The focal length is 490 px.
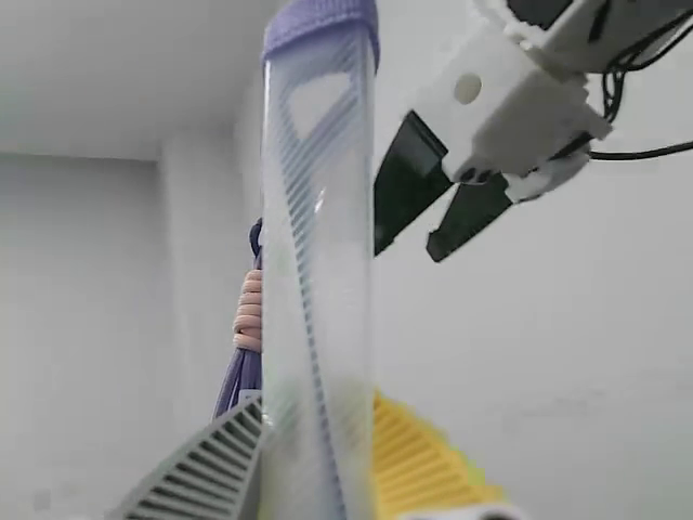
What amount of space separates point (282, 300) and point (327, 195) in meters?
0.031

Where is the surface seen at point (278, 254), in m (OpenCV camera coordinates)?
(-0.015, 0.000, 0.133)

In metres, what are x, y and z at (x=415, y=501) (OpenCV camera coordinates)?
(0.019, 0.057, 0.114)

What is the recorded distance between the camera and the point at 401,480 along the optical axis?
0.121 metres

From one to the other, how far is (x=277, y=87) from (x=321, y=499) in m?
0.110

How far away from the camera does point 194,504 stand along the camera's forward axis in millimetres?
107

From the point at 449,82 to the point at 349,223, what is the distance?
2.58 inches

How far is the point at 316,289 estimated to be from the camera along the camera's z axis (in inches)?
5.07

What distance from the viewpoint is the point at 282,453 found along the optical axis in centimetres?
12.7

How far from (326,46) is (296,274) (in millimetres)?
62

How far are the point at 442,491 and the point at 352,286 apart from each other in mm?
53

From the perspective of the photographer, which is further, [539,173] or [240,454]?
[539,173]

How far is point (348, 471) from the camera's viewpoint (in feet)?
0.409

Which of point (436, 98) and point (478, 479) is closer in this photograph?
point (478, 479)

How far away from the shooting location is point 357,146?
0.134m

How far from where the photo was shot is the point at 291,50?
0.449ft

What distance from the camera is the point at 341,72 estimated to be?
13.3cm

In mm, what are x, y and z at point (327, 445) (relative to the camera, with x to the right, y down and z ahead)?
(-2, 48, 125)

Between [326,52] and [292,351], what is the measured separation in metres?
0.081

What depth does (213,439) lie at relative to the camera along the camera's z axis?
124 mm
